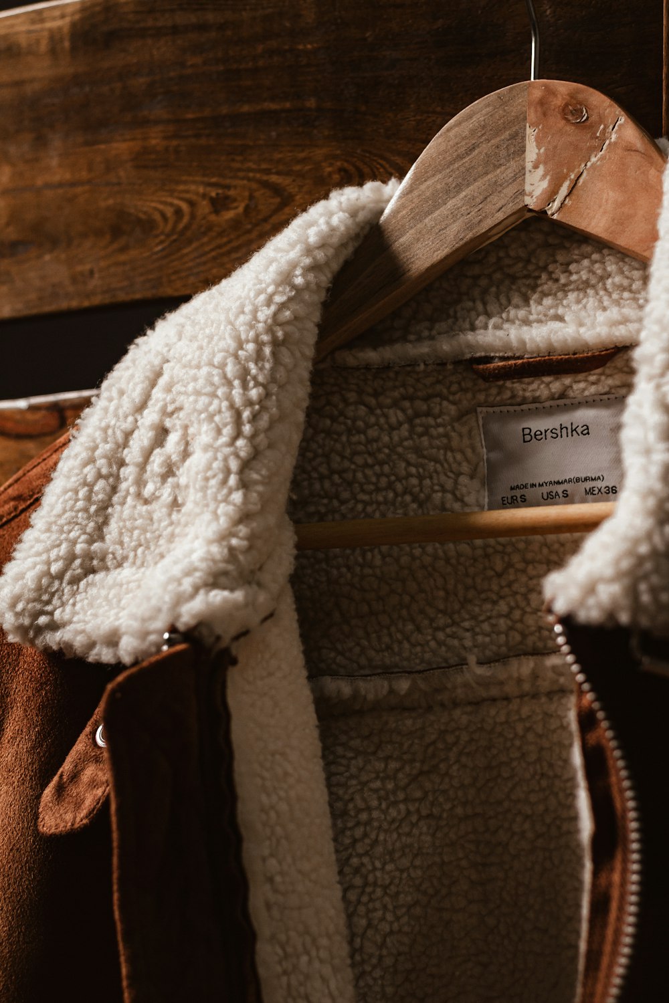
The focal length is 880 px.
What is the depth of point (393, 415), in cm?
39.3
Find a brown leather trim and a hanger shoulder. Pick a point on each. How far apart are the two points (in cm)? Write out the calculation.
Brown leather trim: at (542, 364), depth ≈ 37.3 cm
Hanger shoulder: at (435, 214), depth ≈ 35.8 cm
Difference across the image ≈ 7.5 cm
Depth difference = 37.3 - 35.8 = 1.5 cm
Total distance = √(difference across the image² + depth difference²) = √(7.5² + 1.5²) = 7.6 cm
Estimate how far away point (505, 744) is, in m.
0.39
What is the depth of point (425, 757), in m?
0.39
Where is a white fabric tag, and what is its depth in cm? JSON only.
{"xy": [552, 453], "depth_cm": 37.9}
